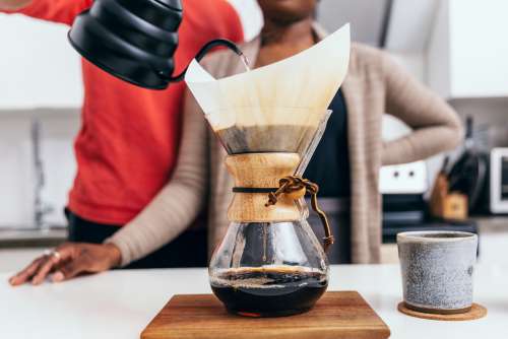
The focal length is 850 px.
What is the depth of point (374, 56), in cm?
165.3
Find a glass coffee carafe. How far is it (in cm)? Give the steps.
Position in the image: (272, 176)
Endpoints: (264, 316), (280, 60)
Size in the image = sqrt((280 - 264)^2 + (316 - 60)^2) = 256 px
True size: about 26.7 cm
Depth = focal length * true size / size in the image = 850 * 26.7 / 256 = 88.7 cm
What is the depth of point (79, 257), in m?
1.248
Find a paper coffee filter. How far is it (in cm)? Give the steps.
Position in the image: (274, 95)
Endpoints: (209, 120), (347, 65)
Size in the image = sqrt((347 - 209)^2 + (120 - 65)^2) = 149 px
True size: about 15.5 cm
Depth = focal length * true size / size in the image = 850 * 15.5 / 149 = 88.4 cm
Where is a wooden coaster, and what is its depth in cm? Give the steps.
Position in the image: (446, 318)
Endpoints: (397, 309), (486, 315)
Size in the image = sqrt((486 - 397)^2 + (315 - 309)^2) = 89 px
True size: about 9.7 cm
Depth = focal length * true size / size in the image = 850 * 9.7 / 89 = 92.6 cm
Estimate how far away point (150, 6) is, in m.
0.921
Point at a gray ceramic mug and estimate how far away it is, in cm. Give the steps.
Position in the image: (437, 270)
Endpoints: (431, 231), (445, 313)
Size in the image = sqrt((445 - 431)^2 + (313 - 231)^2) = 83 px
True size: about 8.9 cm
Depth = focal length * true size / size in the image = 850 * 8.9 / 83 = 91.1 cm
